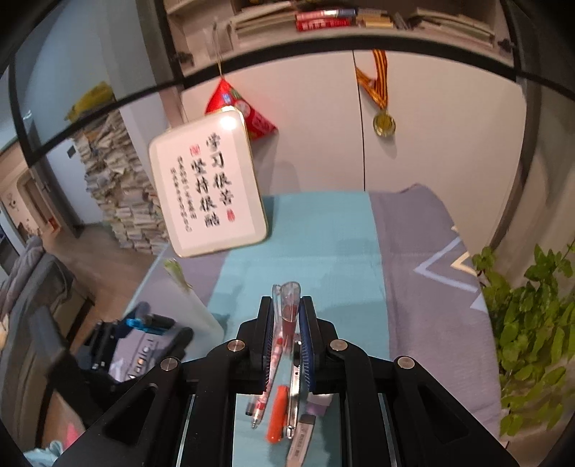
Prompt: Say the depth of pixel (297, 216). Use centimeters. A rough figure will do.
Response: Estimated at 42 cm.

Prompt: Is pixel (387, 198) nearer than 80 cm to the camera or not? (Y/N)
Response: Y

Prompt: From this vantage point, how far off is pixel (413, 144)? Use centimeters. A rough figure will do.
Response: 47 cm.

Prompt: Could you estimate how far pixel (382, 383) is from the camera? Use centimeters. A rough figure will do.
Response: Maybe 6 cm.

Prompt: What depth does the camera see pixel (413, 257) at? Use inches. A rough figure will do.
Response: Somewhere near 12 in.

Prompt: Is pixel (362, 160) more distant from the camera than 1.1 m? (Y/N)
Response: N

